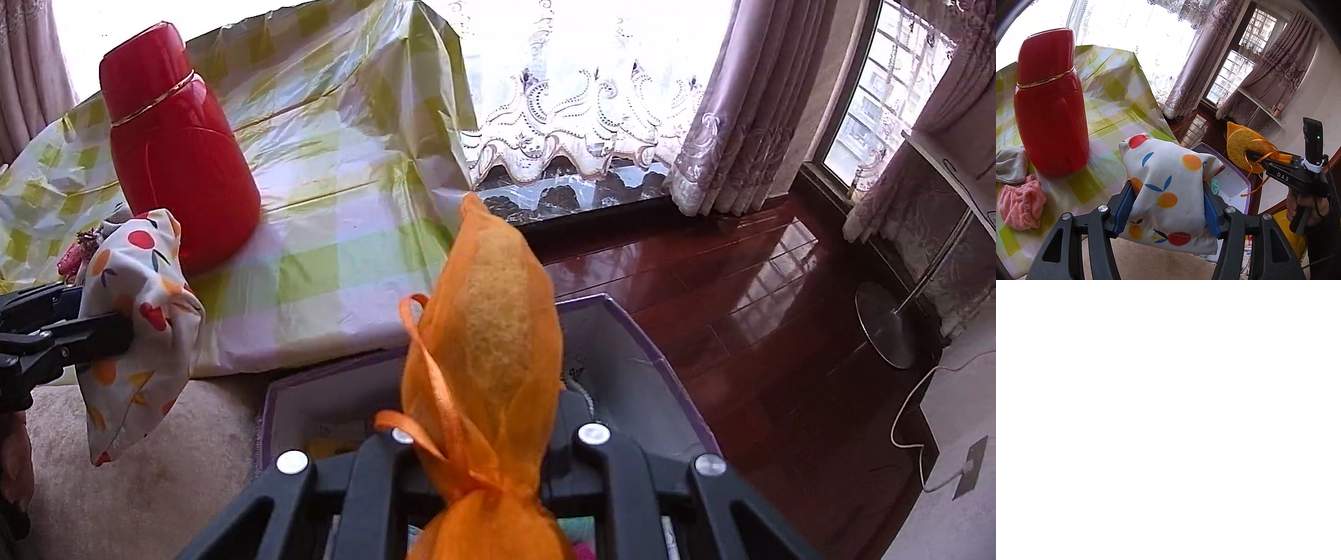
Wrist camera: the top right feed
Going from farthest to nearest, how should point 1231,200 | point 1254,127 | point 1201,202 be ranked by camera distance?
point 1254,127 > point 1231,200 > point 1201,202

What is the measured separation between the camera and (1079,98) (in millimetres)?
151

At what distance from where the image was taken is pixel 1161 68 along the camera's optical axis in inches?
38.24

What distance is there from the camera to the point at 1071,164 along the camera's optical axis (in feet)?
0.591

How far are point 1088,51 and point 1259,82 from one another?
1881 mm

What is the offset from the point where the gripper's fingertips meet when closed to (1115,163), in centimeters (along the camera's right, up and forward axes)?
(-10.0, 0.6, 11.9)

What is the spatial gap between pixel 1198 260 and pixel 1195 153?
168 mm

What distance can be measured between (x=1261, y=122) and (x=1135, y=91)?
1968mm

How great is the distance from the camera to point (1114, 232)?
6.2 cm

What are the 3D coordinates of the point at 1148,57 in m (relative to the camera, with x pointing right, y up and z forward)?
(-0.127, 0.660, 0.788)

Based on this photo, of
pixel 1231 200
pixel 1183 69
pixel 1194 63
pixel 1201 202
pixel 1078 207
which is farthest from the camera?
pixel 1183 69

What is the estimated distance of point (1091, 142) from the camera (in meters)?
0.261

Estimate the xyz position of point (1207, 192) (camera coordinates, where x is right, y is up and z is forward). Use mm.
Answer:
(33, -35, 97)

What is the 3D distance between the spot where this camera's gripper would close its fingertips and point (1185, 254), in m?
0.124

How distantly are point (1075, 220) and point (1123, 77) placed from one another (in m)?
0.388

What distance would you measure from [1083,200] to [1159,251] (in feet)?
0.468

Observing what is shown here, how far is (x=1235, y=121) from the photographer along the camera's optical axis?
6.291 ft

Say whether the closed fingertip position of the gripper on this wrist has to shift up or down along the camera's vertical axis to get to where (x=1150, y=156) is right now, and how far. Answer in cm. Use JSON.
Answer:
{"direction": "up", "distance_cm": 2.8}

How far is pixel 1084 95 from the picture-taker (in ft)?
1.177

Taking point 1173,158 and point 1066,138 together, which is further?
point 1066,138

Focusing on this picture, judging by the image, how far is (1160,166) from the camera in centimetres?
9.7

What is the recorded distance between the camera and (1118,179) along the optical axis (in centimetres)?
22.8

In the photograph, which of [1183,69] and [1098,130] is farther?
[1183,69]

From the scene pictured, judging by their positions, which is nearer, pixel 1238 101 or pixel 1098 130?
pixel 1098 130

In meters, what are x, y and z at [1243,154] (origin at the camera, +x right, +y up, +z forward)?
(0.148, -0.011, 0.224)

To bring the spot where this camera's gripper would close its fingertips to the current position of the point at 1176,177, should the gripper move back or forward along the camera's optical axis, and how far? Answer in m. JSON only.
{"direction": "back", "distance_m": 0.034}

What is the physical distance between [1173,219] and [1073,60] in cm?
22.1
